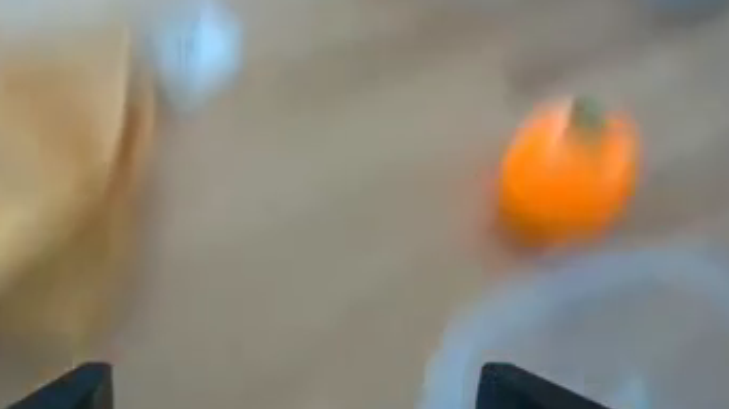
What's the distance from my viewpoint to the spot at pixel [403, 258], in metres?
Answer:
0.295 metres
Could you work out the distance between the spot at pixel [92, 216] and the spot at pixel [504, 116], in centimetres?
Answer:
20.1 centimetres
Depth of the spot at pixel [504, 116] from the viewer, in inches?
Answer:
13.7 inches
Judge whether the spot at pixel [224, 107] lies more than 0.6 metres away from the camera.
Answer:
no
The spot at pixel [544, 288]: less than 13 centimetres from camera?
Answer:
no
